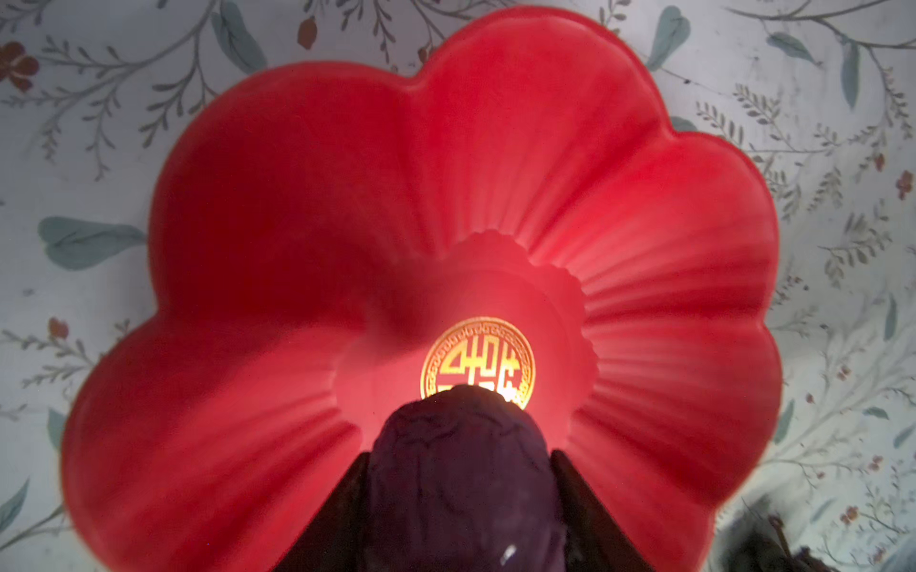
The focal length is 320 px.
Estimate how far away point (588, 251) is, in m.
0.155
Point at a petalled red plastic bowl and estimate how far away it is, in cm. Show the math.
Position in the image: (370, 207)
Opposite edges: (155, 290), (771, 290)
Apparent size = 771 - 155 = 616 px
Physical size ~ 21.2 cm
Distance from the camera = focal length * physical size / apparent size = 320 * 21.2 / 616 = 11.0 cm
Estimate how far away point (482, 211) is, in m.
0.141
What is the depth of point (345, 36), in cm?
12.4
